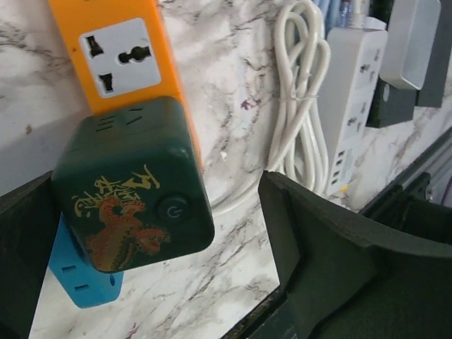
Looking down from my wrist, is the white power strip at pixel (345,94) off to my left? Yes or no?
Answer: No
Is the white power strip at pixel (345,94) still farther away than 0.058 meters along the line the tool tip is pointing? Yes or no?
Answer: Yes
